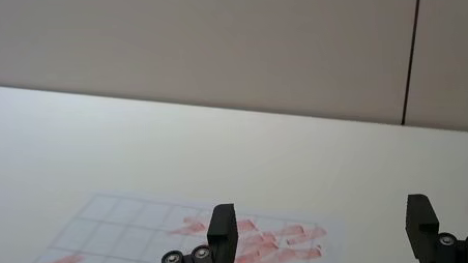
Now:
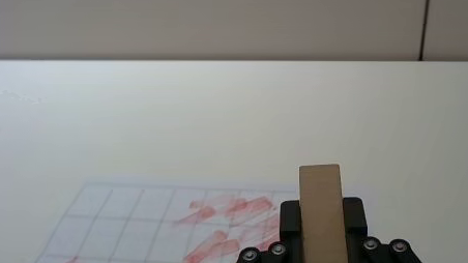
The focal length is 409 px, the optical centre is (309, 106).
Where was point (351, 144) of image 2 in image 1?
[331, 185]
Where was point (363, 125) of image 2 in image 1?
[344, 171]
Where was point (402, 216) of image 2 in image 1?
[366, 247]
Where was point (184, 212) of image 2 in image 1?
[178, 225]
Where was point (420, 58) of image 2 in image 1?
[402, 122]
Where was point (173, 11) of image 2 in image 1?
[195, 62]
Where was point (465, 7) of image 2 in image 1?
[438, 81]
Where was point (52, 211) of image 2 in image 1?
[65, 213]
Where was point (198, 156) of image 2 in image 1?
[197, 182]
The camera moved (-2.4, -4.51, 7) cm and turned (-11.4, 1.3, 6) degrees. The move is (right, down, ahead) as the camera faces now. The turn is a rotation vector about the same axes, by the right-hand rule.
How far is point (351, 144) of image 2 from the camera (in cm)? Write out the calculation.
Same point in image 1: (331, 185)
Lens distortion: small
With the camera's turn undone = (331, 185) rotated by (11.4, -1.3, -6) degrees = (325, 101)
Parallax in y = 101 - 144 = -43 px
Pixels from centre = 101 - 106 = -5 px
Depth = (focal length · move down - pixels from centre · move ahead) / parallax = (409 · (-4.51) - (-5) · 7) / (-43) = (-1844.59 - (-35)) / (-43) = -1809.59 / (-43) = 42.1 cm
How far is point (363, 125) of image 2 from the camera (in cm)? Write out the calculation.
Same point in image 1: (344, 171)
Lens distortion: small
With the camera's turn undone = (344, 171) rotated by (11.4, -1.3, -6) degrees = (337, 86)
Parallax in y = 86 - 125 = -39 px
Pixels from centre = 86 - 106 = -20 px
Depth = (focal length · move down - pixels from centre · move ahead) / parallax = (409 · (-4.51) - (-20) · 7) / (-39) = (-1844.59 - (-140)) / (-39) = -1704.59 / (-39) = 43.7 cm
